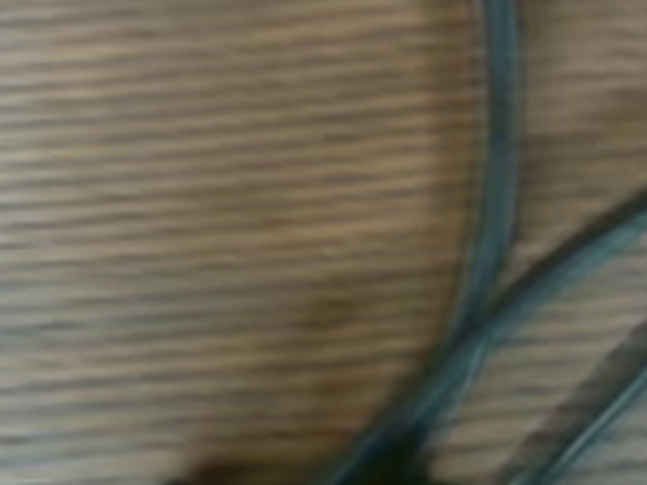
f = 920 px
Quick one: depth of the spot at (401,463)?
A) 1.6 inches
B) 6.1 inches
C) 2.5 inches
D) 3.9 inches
D) 3.9 inches

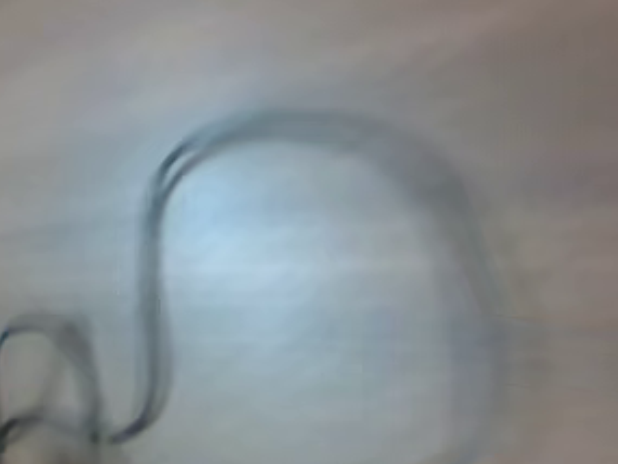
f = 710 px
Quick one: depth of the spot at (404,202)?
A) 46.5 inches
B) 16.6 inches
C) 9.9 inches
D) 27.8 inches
C) 9.9 inches

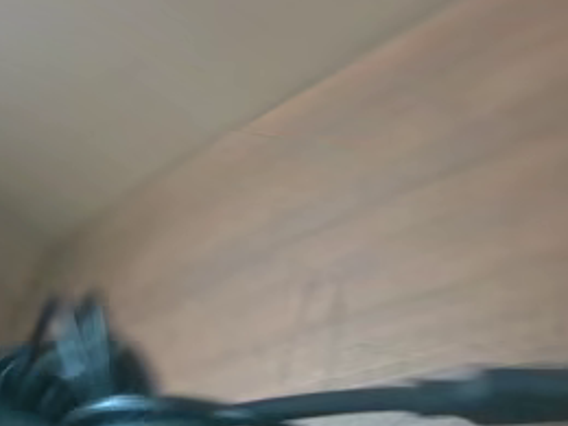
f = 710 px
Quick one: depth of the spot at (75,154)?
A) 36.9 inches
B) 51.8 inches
A) 36.9 inches

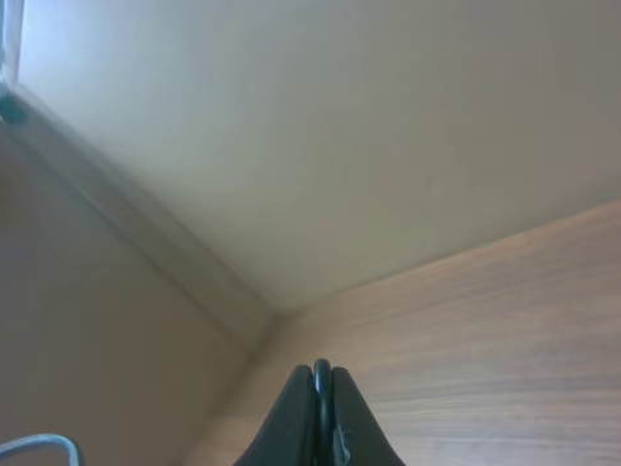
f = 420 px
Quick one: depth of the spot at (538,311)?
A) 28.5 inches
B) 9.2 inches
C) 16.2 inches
C) 16.2 inches

